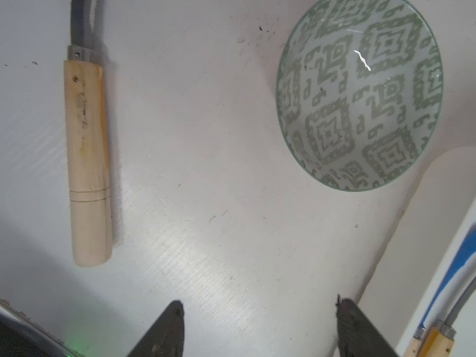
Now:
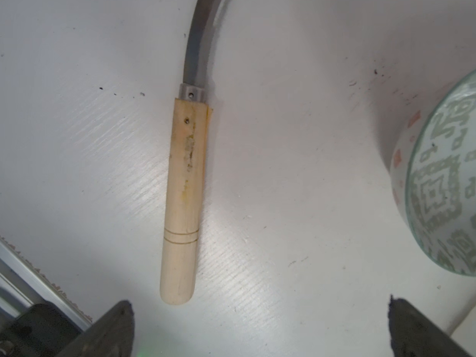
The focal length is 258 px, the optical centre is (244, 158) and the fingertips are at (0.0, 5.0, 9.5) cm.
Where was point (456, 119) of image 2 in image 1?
[336, 64]
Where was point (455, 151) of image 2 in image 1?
[342, 94]
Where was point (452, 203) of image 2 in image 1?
[346, 140]
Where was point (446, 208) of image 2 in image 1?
[341, 145]
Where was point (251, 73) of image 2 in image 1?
[142, 35]
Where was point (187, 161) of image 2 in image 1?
[81, 118]
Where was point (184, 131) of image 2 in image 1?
[74, 89]
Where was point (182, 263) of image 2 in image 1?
[89, 222]
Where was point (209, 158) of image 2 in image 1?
[112, 120]
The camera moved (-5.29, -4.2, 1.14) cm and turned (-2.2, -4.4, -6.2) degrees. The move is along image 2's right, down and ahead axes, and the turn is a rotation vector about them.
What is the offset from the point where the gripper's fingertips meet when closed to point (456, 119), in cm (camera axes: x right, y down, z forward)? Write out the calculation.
In image 1: (336, 64)
Lens distortion: small
With the camera's turn undone = (336, 64) rotated by (2.2, 4.4, 6.2) degrees = (371, 61)
Parallax in x = 371 - 456 = -85 px
Pixels from centre = 371 - 244 = 127 px
Depth = (focal length * move right - pixels from centre * move ahead) / parallax = (258 * (-5.29) - 127 * 1.14) / (-85) = (-1364.82 - 144.78) / (-85) = -1509.6 / (-85) = 17.8 cm
Right of the camera = (x - centre x) * depth / focal length = (456 - 244) * 17.8 / 258 = 14.6 cm
Down from the camera = (y - centre y) * depth / focal length = (119 - 158) * 17.8 / 258 = -2.7 cm
From the fingertips = (right, down, depth) - fingertips = (14.6, -2.7, 17.8) - (0.0, 5.0, 9.5) = (14.6, -7.7, 8.3) cm
Would closing now pinch that exact spot? no
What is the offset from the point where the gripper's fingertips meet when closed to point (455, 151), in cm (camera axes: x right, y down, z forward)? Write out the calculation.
In image 1: (342, 94)
Lens distortion: small
With the camera's turn undone = (342, 94) rotated by (2.2, 4.4, 6.2) degrees = (374, 94)
Parallax in x = 374 - 455 = -81 px
Pixels from centre = 374 - 244 = 130 px
Depth = (focal length * move right - pixels from centre * move ahead) / parallax = (258 * (-5.29) - 130 * 1.14) / (-81) = (-1364.82 - 148.2) / (-81) = -1513.02 / (-81) = 18.7 cm
Right of the camera = (x - centre x) * depth / focal length = (455 - 244) * 18.7 / 258 = 15.3 cm
Down from the camera = (y - centre y) * depth / focal length = (151 - 158) * 18.7 / 258 = -0.5 cm
From the fingertips = (right, down, depth) - fingertips = (15.3, -0.5, 18.7) - (0.0, 5.0, 9.5) = (15.3, -5.5, 9.2) cm
Would closing now pinch that exact spot? no
